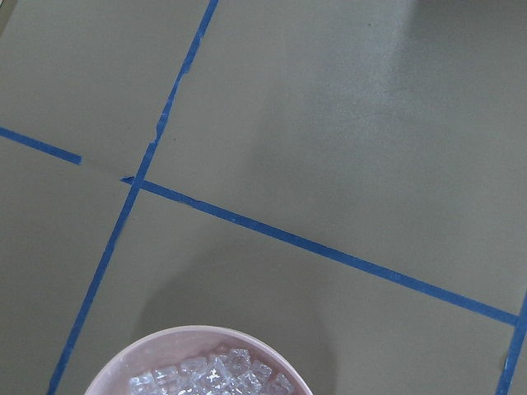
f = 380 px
The real-world width of the ice located at (239, 358) is close to 0.8 in.
